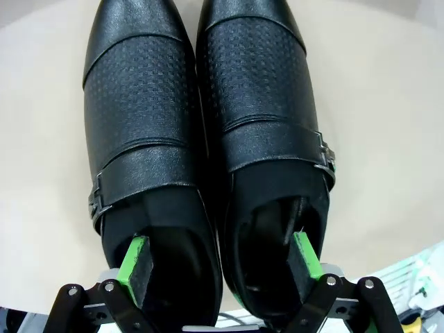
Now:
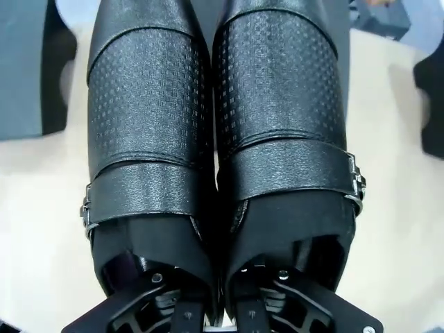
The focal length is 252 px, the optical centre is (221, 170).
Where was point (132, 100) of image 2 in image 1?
moved
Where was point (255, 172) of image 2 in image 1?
moved
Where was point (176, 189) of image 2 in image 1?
moved
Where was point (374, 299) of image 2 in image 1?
out of view
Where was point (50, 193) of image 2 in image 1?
[59, 33]
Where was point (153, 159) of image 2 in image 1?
moved
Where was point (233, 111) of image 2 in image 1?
moved
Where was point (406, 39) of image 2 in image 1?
out of view
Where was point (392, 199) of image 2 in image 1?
out of view
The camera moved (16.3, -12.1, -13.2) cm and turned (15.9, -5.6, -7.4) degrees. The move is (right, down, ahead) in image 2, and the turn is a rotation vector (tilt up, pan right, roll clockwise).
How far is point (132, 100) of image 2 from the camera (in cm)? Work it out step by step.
In image 1: it moved, so can't triangulate
Depth ~ 10.9 cm
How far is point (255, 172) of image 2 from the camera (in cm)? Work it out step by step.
In image 1: it moved, so can't triangulate
Depth ~ 10.4 cm
